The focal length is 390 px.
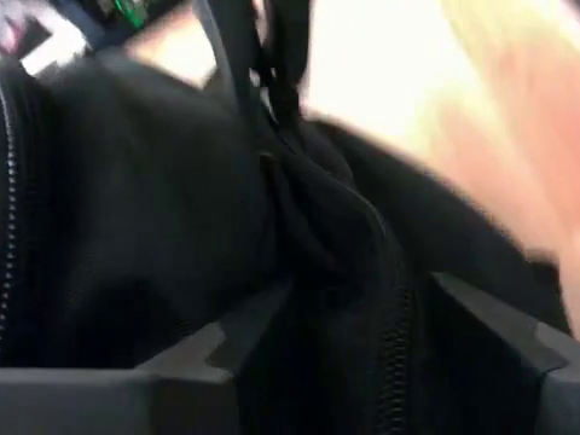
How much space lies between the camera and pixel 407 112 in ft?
0.671

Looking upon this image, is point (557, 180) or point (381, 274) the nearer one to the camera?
point (381, 274)

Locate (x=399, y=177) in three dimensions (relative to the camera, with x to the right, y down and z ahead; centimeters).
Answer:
(3.5, -1.3, 12.1)

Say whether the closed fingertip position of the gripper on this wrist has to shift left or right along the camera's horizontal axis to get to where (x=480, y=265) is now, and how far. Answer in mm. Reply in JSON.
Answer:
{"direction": "right", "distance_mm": 32}

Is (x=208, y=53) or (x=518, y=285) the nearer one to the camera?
(x=518, y=285)

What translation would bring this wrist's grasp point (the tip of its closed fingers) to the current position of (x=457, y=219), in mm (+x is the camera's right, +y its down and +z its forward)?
(28, -19, 4)

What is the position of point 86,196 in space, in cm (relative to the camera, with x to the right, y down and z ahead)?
(-5.3, -0.6, 10.8)

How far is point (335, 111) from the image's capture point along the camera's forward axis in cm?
23.6

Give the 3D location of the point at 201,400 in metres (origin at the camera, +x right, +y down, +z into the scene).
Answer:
(-0.010, 0.021, 0.045)

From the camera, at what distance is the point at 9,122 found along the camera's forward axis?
10.3 cm

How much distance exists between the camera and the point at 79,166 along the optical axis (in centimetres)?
11.1

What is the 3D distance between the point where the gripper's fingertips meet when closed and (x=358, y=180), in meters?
0.034

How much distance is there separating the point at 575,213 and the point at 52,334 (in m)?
0.172

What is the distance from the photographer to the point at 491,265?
0.342 feet

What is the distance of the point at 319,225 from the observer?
0.108 meters

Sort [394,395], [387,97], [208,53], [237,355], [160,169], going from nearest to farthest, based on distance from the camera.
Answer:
1. [237,355]
2. [394,395]
3. [160,169]
4. [387,97]
5. [208,53]

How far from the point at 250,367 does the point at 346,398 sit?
0.037 m

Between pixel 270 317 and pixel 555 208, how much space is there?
0.130 metres

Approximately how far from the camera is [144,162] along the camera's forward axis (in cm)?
11.3

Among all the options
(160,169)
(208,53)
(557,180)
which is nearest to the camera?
(160,169)

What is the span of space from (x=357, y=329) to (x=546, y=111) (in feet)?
0.465

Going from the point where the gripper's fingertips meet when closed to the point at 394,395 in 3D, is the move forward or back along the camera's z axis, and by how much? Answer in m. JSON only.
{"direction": "back", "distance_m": 0.026}

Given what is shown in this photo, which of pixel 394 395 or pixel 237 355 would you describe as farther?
pixel 394 395

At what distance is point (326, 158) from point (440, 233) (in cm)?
4.1

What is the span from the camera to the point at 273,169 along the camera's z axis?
0.115 m

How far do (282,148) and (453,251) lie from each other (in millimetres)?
58

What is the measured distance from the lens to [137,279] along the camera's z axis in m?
0.100
